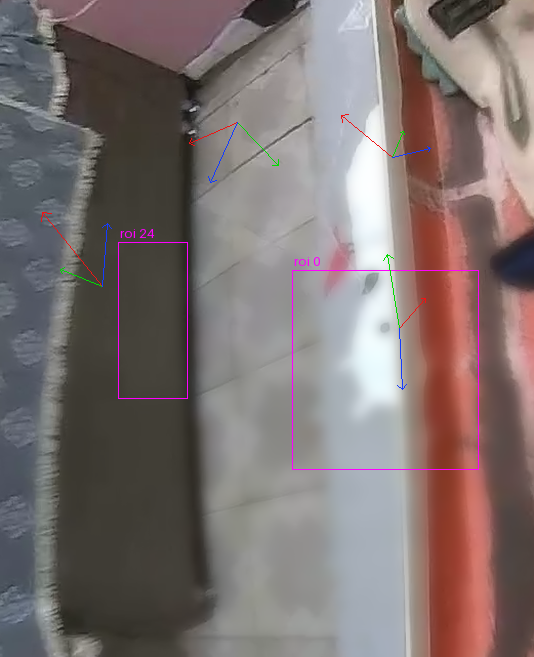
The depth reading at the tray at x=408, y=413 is 21 cm.
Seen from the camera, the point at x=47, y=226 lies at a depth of 144 cm.
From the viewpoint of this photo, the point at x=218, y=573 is 144 cm away.
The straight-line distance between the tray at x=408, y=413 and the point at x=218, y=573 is 136 cm.
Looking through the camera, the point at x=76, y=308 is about 143 cm away.
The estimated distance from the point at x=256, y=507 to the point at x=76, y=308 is 62 cm.
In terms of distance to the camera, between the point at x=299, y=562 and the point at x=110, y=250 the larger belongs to the point at x=110, y=250.
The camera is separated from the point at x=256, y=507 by 140 cm.
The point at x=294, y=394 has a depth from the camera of 139 cm.
